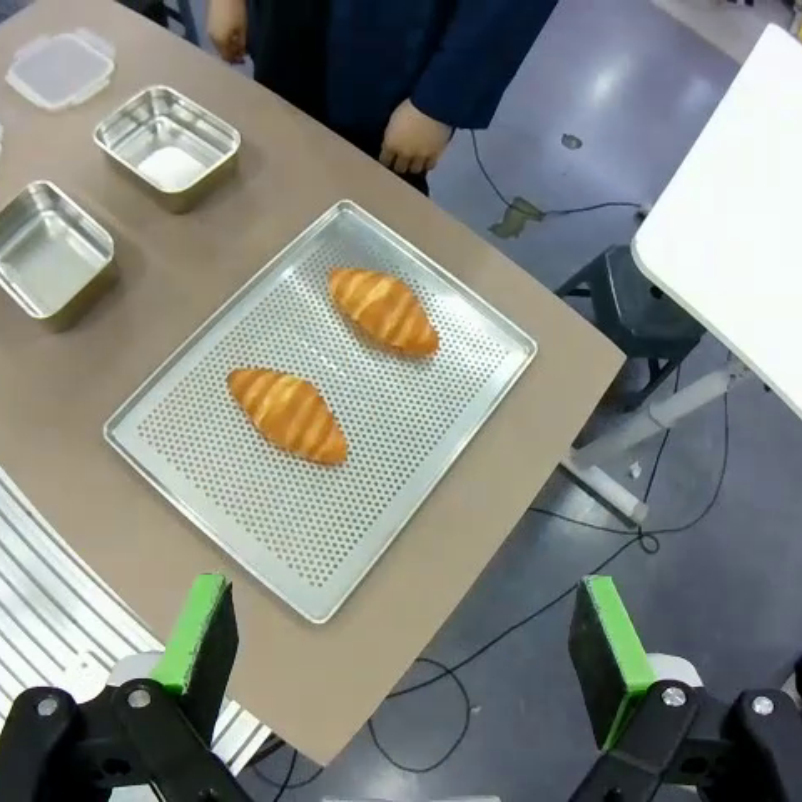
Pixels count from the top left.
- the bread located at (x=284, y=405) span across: 6.9 centimetres
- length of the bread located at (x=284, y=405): 11.8 centimetres
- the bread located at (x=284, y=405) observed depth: 59.0 centimetres
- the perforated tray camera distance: 60.2 centimetres
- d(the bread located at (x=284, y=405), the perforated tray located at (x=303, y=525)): 12.4 centimetres
